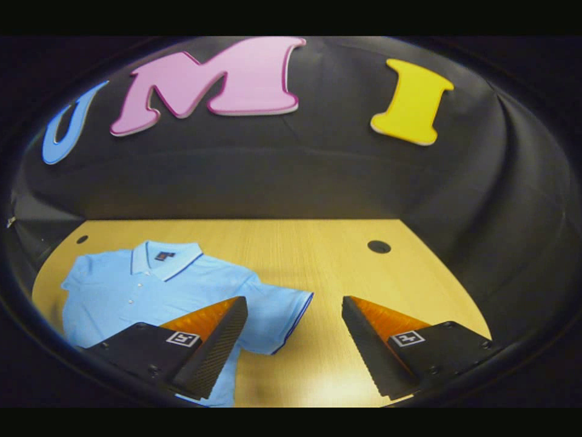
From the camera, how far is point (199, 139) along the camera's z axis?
29.7cm

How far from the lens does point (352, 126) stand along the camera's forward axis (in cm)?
29.9

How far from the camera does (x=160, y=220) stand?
469mm

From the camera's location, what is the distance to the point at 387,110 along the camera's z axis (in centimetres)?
25.7

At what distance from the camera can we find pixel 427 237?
51.5 cm

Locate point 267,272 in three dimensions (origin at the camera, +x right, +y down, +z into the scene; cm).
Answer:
(-4.3, 10.9, 31.3)

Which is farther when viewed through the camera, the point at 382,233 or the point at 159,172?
the point at 382,233

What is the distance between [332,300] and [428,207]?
471 mm

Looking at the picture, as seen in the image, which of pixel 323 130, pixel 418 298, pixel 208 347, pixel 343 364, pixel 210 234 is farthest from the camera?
pixel 210 234

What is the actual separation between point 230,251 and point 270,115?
31.6 cm

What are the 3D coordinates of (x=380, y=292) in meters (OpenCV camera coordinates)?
(0.154, 0.140, 0.262)

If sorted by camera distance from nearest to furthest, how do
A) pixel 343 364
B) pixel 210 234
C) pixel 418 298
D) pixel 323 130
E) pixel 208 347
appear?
1. pixel 208 347
2. pixel 343 364
3. pixel 418 298
4. pixel 323 130
5. pixel 210 234

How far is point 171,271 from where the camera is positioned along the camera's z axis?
0.286 metres

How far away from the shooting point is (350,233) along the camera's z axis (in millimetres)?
428

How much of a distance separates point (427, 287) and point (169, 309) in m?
0.472

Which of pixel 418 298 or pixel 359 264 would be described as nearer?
pixel 418 298

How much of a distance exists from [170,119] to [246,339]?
1.482ft

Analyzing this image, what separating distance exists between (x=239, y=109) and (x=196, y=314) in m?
0.339

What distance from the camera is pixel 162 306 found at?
0.207 meters

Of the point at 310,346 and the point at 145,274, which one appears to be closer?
the point at 310,346

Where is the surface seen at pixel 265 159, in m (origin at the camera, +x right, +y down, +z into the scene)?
(-0.053, -0.137, 0.357)

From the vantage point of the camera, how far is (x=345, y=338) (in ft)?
0.615

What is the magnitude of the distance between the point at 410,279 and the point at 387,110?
0.389m
